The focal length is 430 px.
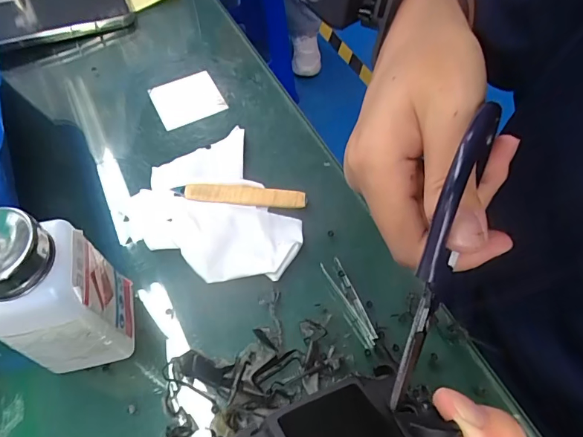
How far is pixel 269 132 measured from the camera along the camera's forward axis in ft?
1.306

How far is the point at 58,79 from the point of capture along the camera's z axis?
0.625 m

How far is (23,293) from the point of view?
7.97 inches

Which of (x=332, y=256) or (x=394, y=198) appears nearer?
(x=394, y=198)

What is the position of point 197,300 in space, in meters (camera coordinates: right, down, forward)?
(-0.066, 0.058, 0.307)

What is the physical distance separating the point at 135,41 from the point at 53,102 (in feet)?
0.559

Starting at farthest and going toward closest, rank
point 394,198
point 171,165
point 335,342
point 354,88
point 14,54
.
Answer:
point 354,88 > point 14,54 > point 171,165 > point 335,342 > point 394,198

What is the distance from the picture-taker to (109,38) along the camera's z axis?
482 millimetres

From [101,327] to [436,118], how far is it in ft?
0.680

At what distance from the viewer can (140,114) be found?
75.9 cm

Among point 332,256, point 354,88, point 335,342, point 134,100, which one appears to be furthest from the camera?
point 354,88

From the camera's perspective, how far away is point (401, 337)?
0.973 ft

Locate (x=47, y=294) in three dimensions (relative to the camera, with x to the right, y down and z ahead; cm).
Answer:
(-11.6, 3.6, 20.6)

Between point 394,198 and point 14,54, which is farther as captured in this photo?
point 14,54

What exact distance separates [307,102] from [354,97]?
198 millimetres

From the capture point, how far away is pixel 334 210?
1.156ft

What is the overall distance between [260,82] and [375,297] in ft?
0.804

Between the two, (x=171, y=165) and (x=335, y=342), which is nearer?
(x=335, y=342)

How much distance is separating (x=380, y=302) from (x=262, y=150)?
0.552 ft

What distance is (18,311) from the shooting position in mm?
204

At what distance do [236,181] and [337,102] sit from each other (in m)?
1.087

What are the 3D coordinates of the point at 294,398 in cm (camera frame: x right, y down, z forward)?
(0.2, 11.5, 27.8)

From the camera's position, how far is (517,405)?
27.7 cm
